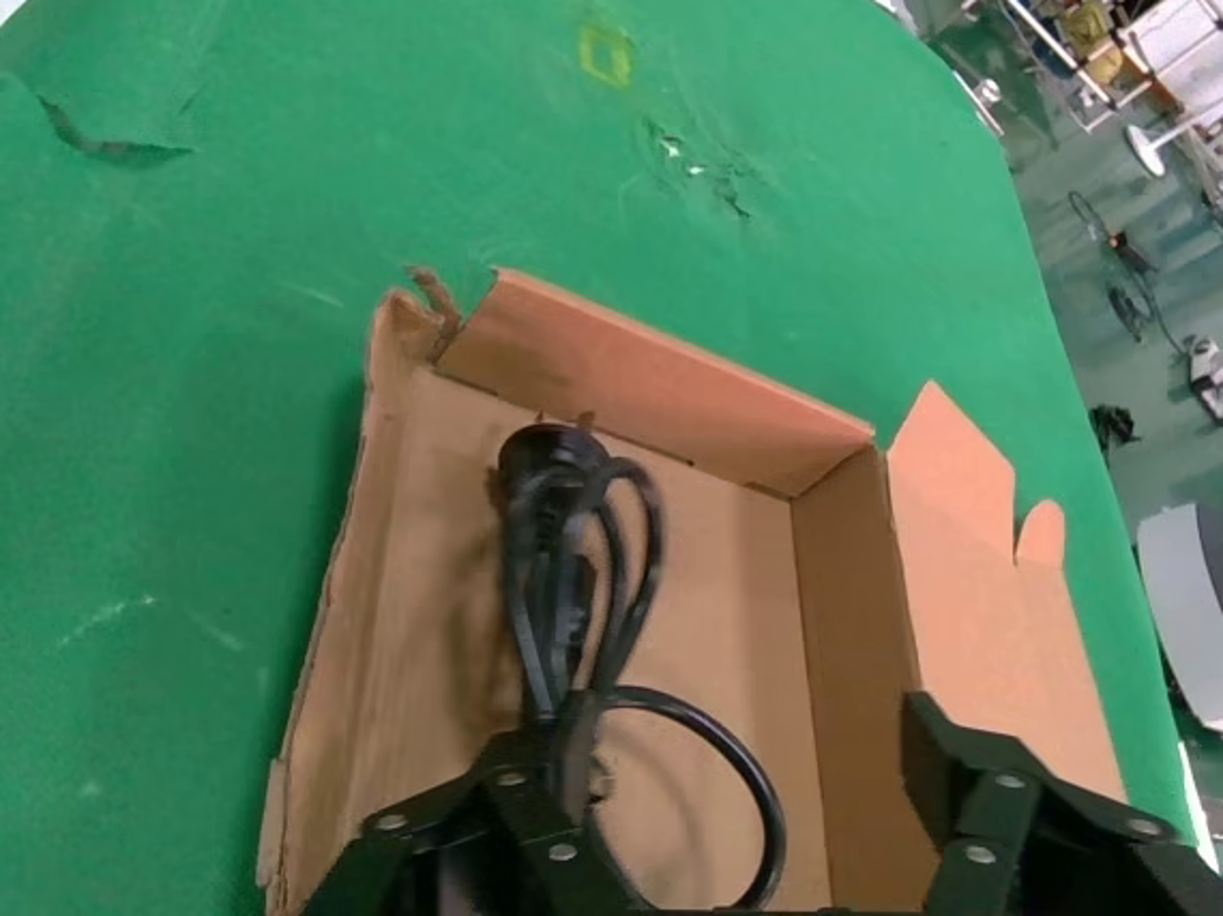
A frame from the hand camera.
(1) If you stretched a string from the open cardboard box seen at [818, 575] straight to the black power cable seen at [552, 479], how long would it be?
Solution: Approximately 0.14 m
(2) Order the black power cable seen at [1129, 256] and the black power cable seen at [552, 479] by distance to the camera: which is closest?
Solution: The black power cable seen at [552, 479]
